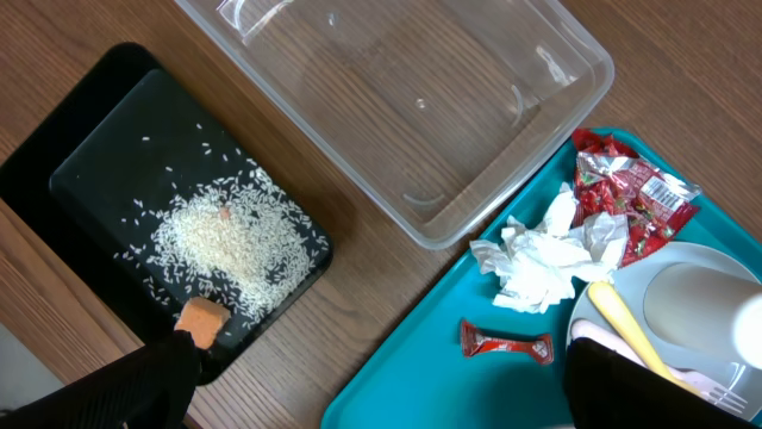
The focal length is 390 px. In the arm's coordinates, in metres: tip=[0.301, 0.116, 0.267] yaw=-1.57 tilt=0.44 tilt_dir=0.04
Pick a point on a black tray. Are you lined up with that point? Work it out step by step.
Black tray: pixel (86, 234)
Going straight down, the gripper lands at: (385, 247)
Gap right in the image ≈ -0.294 m
Gap up in the image ≈ 0.008 m
Image right, in the arm's axes = (cos(yaw), sin(yaw)) = (cos(-1.57), sin(-1.57)) = (0.001, -1.000)
Image up, in the arm's axes = (-sin(yaw), cos(yaw)) = (1.000, 0.001)
Move = gap right × image right + gap up × image up = -0.294 × (0.001, -1.000) + 0.008 × (1.000, 0.001) = (0.008, 0.294) m
New position = tip + move = (0.301, 0.116) + (0.008, 0.294) = (0.309, 0.410) m
Distance to move = √(0.008² + 0.294²) = 0.294 m
Lined up (within 0.02 m)? 0.294 ≥ 0.02, so no
